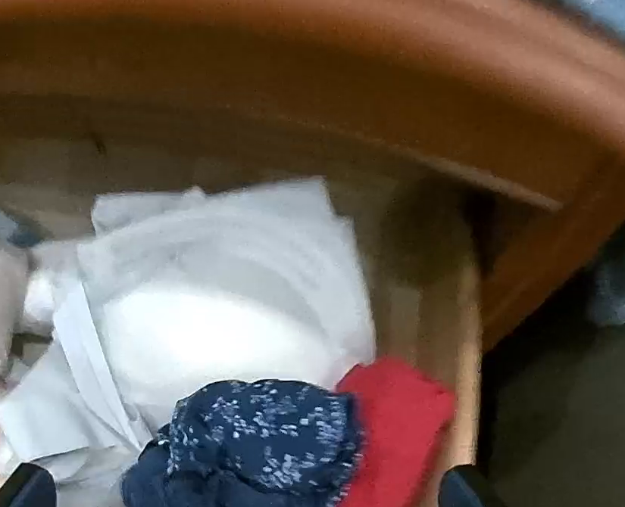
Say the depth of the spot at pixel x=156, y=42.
approx. 5.8 inches
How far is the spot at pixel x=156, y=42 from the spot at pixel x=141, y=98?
approx. 1.2 inches
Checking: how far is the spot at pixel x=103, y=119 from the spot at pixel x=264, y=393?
approx. 9.9 inches
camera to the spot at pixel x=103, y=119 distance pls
approx. 12.4 inches
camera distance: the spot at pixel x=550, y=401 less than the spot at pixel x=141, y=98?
no
